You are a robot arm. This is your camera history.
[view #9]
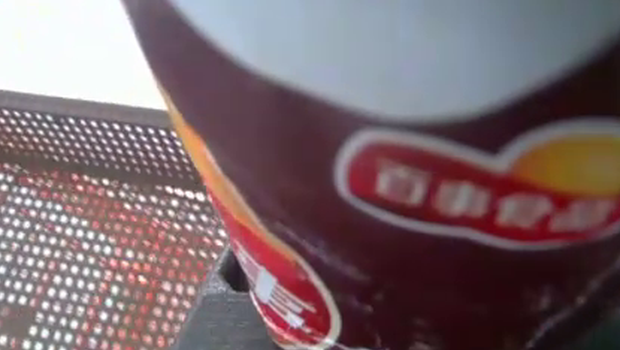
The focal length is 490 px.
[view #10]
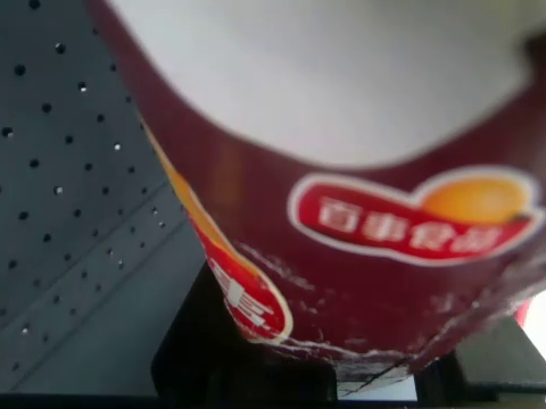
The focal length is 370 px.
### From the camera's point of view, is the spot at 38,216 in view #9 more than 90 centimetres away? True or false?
false

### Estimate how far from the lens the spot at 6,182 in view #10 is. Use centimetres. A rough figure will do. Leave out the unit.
21

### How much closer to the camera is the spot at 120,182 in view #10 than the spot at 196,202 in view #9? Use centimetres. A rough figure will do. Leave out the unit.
19

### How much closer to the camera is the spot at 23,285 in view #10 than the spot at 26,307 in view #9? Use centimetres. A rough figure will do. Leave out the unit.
19

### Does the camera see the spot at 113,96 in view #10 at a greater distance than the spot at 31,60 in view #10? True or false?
true

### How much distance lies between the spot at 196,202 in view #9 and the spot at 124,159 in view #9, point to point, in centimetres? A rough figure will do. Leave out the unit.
7

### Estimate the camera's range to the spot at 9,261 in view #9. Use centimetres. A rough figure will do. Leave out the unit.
46

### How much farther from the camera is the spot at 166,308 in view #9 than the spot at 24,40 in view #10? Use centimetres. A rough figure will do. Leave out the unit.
23

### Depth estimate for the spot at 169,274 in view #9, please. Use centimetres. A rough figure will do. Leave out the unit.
44

